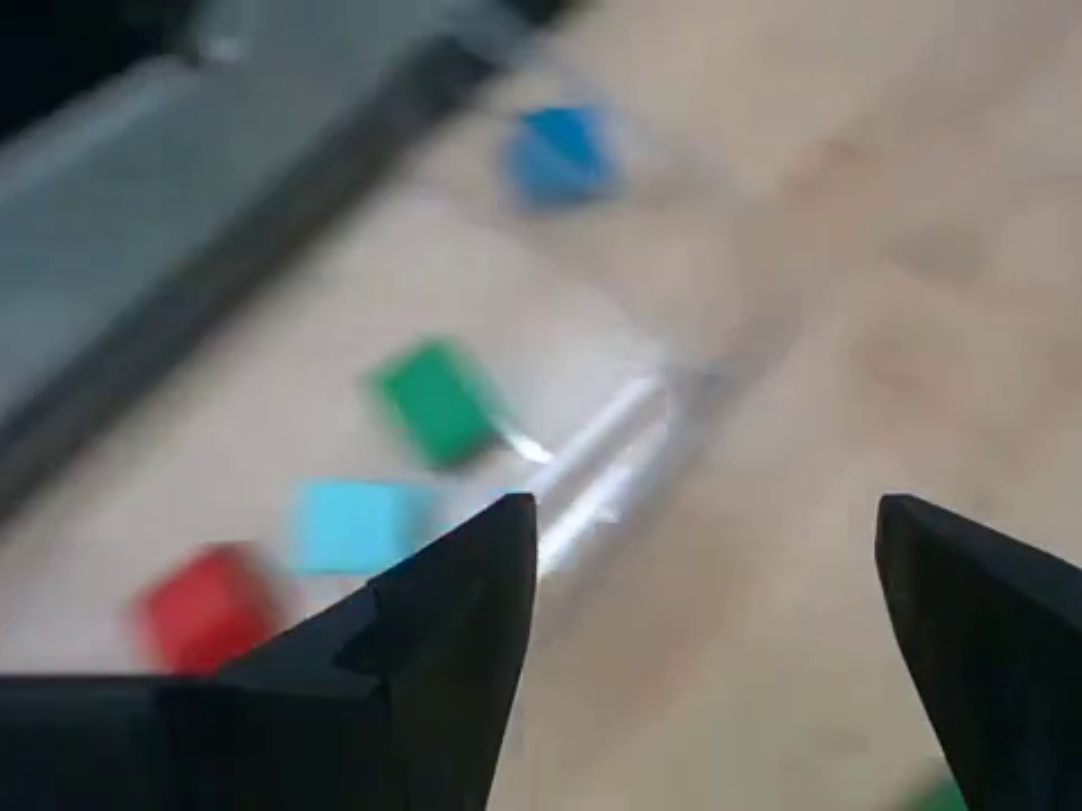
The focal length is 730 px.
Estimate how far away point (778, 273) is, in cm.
27.7
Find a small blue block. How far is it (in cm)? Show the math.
Pixel: (364, 519)
Edge pixels: (296, 527), (429, 527)
Size in the image = 429 − 296 = 133 px
Real size ≈ 4.3 cm
Depth = focal length × real size ÷ size in the image = 730 × 4.3 ÷ 133 = 23.6 cm
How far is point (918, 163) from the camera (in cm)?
28.7
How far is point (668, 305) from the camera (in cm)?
27.4
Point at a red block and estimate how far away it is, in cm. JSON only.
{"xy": [208, 611], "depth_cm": 22.9}
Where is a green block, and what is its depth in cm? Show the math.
Pixel: (433, 390)
Edge pixels: (407, 355), (478, 451)
Size in the image = √((478 − 407)² + (451 − 355)²) = 119 px
Real size ≈ 4.0 cm
Depth = focal length × real size ÷ size in the image = 730 × 4.0 ÷ 119 = 24.5 cm
